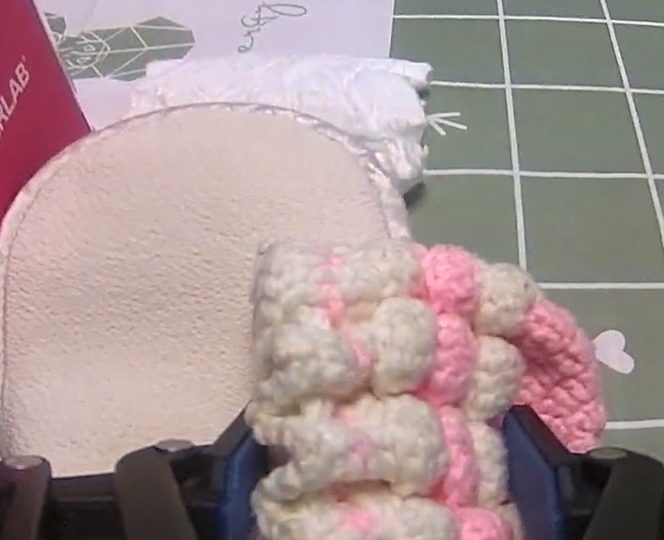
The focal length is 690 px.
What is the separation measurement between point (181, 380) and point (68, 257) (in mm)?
53

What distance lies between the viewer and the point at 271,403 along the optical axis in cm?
11.9

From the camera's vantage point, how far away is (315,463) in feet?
0.368

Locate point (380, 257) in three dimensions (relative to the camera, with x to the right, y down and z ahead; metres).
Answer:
(0.009, -0.002, 0.136)

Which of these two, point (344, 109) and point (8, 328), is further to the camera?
point (344, 109)

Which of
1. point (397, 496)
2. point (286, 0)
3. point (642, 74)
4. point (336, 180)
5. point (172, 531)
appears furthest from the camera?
point (286, 0)

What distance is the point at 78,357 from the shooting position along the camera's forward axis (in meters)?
0.182

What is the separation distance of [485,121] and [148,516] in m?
0.213

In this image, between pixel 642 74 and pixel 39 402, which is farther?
pixel 642 74

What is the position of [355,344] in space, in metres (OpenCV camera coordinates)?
(0.004, 0.013, 0.125)

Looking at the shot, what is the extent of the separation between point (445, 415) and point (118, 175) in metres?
0.129

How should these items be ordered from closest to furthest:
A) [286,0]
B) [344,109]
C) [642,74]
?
1. [344,109]
2. [642,74]
3. [286,0]

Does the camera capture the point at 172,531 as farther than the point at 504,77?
No

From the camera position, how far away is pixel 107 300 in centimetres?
18.8

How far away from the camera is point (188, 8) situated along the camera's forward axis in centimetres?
32.5

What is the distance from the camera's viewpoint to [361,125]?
0.231 meters

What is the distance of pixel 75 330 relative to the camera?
0.608 ft

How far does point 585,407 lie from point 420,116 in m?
0.121

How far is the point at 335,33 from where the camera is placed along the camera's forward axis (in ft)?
0.974

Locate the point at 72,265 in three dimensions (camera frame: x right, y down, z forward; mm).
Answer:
(-75, -1, 192)

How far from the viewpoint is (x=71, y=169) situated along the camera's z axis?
0.690 ft

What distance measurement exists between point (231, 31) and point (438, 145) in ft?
0.396

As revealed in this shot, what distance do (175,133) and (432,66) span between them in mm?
118
